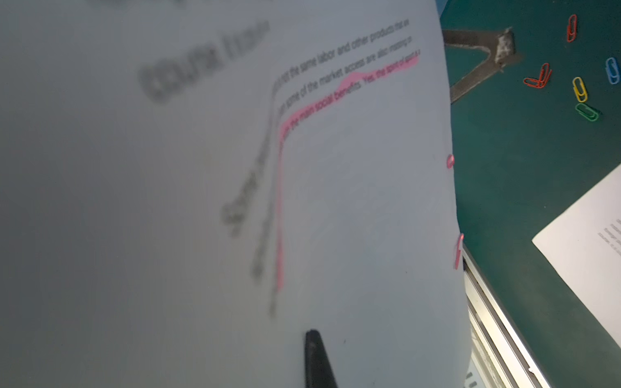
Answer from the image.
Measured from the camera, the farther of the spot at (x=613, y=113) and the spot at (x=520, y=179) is the spot at (x=520, y=179).
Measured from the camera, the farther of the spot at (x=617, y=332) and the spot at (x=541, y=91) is the spot at (x=541, y=91).
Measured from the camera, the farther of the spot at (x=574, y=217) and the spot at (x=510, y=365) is the spot at (x=510, y=365).
